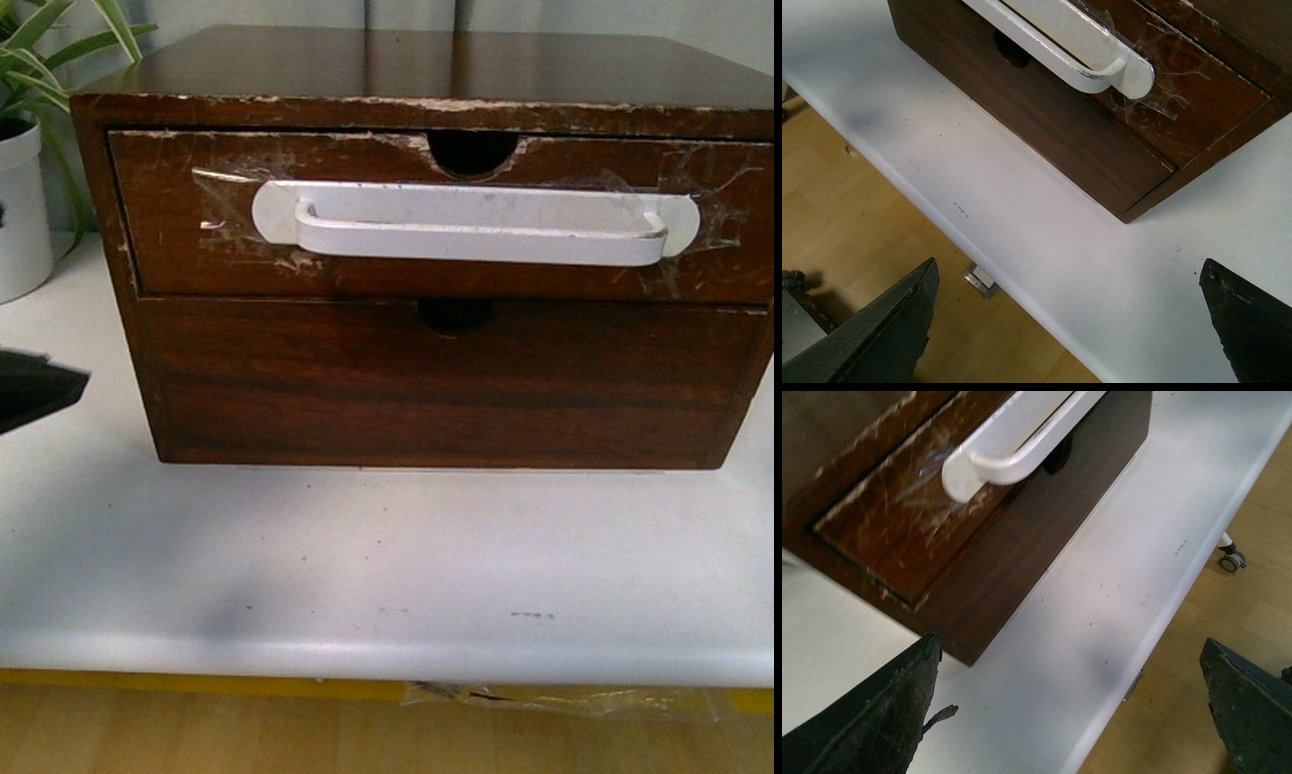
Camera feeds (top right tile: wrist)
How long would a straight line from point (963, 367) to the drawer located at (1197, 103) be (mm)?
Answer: 981
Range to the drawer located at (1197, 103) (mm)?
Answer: 190
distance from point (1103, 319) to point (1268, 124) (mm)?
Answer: 212
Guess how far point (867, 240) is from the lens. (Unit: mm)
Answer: 1029
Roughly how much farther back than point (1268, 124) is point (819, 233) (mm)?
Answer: 839
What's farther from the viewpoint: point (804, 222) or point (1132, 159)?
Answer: point (804, 222)
